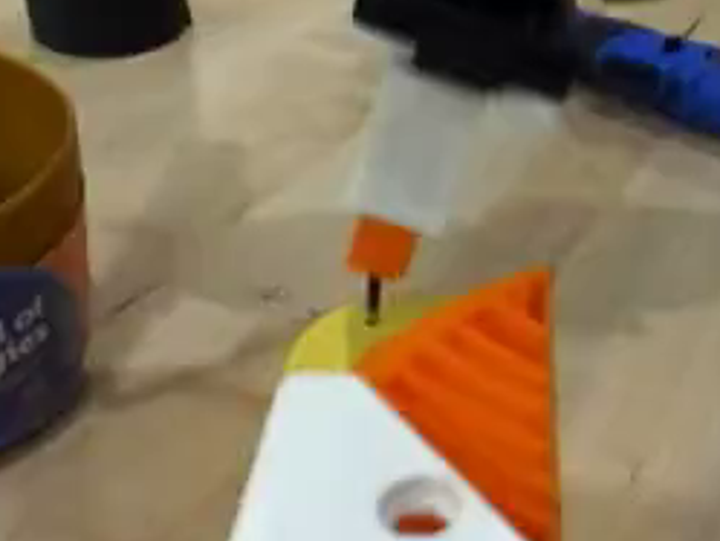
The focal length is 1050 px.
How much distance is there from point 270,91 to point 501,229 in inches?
6.89

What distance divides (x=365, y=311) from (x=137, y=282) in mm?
104

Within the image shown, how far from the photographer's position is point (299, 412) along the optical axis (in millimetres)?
154

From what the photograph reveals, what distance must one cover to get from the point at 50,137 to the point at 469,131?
0.160 metres

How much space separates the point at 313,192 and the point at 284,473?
1.234 ft

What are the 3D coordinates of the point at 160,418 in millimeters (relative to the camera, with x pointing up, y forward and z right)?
(-52, 397, -69)

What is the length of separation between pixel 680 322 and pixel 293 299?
163 mm

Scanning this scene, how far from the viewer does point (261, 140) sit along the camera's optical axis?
554 millimetres

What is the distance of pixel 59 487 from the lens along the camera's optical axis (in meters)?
0.374

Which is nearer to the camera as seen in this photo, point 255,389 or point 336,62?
point 255,389

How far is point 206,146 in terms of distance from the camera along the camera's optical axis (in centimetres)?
54.9

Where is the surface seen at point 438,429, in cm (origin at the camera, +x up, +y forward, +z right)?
(-2.4, 15.8, 1.2)

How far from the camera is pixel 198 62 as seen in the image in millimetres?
622

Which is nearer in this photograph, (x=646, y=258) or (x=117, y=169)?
(x=646, y=258)

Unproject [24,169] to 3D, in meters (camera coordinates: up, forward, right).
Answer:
(0.038, 0.421, -0.122)

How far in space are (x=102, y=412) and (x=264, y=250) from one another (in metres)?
0.109

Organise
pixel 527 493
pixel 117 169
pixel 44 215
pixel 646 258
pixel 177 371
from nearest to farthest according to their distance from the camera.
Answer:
pixel 527 493 → pixel 44 215 → pixel 177 371 → pixel 646 258 → pixel 117 169

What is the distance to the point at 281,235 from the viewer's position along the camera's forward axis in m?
0.486

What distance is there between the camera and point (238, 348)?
42.6 centimetres

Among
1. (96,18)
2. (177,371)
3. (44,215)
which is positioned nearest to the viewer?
(44,215)

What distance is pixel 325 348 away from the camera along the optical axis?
1.314 ft

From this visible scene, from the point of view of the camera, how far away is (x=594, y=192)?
511 millimetres

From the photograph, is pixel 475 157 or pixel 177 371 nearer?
pixel 177 371
